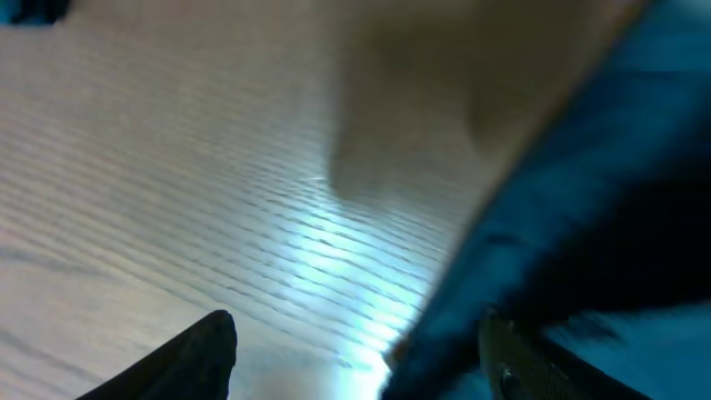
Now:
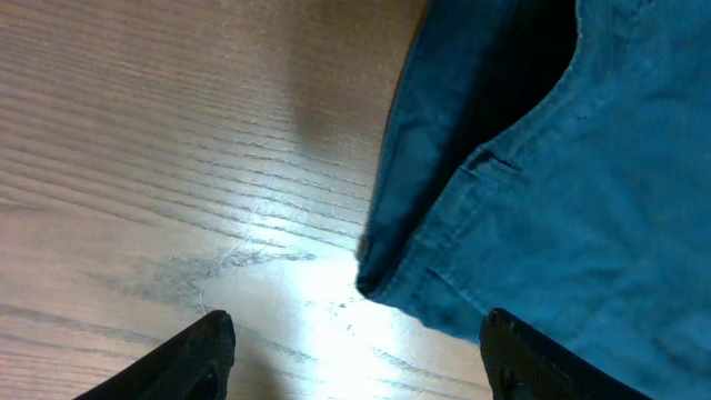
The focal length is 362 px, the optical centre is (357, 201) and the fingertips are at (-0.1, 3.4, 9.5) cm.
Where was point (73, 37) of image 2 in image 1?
[149, 111]
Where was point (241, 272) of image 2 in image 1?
[289, 370]
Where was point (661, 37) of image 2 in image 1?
out of view
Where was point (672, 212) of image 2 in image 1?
out of view
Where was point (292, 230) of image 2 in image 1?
[347, 335]
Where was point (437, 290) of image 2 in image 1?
out of view
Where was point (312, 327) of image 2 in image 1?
out of view
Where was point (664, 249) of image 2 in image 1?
out of view
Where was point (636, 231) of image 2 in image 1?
out of view
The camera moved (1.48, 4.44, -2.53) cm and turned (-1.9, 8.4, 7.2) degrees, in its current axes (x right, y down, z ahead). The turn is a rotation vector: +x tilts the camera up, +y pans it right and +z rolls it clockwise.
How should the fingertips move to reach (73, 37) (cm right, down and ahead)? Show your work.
In image 1: (149, 111)
Lens distortion: small
Corrected for the turn = (149, 111) rotated by (1.9, -8.4, -7.2) degrees = (57, 121)
Parallax in y = 121 - 37 = 84 px
Pixels from centre = 121 - 201 = -80 px
Depth = (focal length * move down - pixels from centre * move ahead) / parallax = (362 * 4.44 - (-80) * (-2.53)) / 84 = (1607.28 - 202.4) / 84 = 1404.88 / 84 = 16.7 cm
Right of the camera ~ -13.3 cm
Down from the camera ~ -7.7 cm
Offset = (right, down, depth) - fingertips = (-13.3, -7.7, 16.7) - (-0.1, 3.4, 9.5) = (-13.2, -11.1, 7.2) cm
Between the fingers? no
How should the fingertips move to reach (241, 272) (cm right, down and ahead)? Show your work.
In image 1: (289, 370)
Lens distortion: small
Corrected for the turn = (289, 370) rotated by (1.9, -8.4, -7.2) degrees = (256, 372)
Parallax in y = 372 - 272 = 100 px
Pixels from centre = 372 - 201 = 171 px
Depth = (focal length * move down - pixels from centre * move ahead) / parallax = (362 * 4.44 - 171 * (-2.53)) / 100 = (1607.28 - (-432.63)) / 100 = 2039.91 / 100 = 20.4 cm
Right of the camera = (x - centre x) * depth / focal length = (241 - 357) * 20.4 / 362 = -6.5 cm
Down from the camera = (y - centre y) * depth / focal length = (272 - 201) * 20.4 / 362 = 4.0 cm
Offset = (right, down, depth) - fingertips = (-6.5, 4.0, 20.4) - (-0.1, 3.4, 9.5) = (-6.4, 0.6, 10.9) cm
Between the fingers? no
